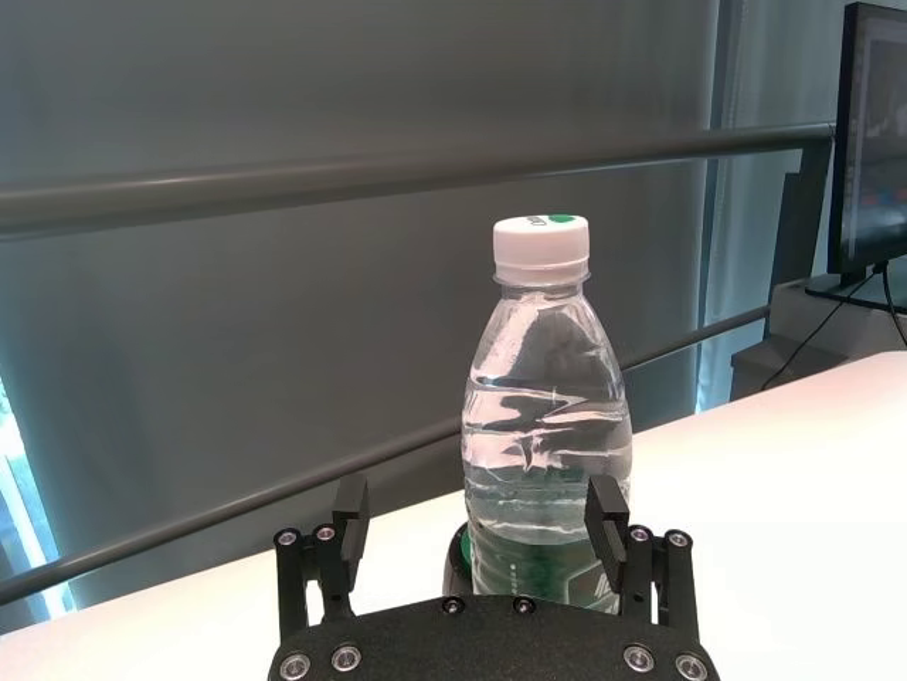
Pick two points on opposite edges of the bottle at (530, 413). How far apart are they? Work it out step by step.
Physical size: about 5.8 cm
Edges: (462, 413), (628, 413)
Apparent size = 628 - 462 = 166 px
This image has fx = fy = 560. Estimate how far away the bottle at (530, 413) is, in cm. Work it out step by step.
Depth = focal length * physical size / apparent size = 560 * 5.8 / 166 = 19.6 cm
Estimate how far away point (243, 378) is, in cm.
81.2
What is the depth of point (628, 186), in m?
1.08
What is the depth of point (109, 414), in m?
0.74
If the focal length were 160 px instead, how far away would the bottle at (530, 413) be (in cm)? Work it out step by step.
Depth = focal length * physical size / apparent size = 160 * 5.8 / 166 = 5.6 cm
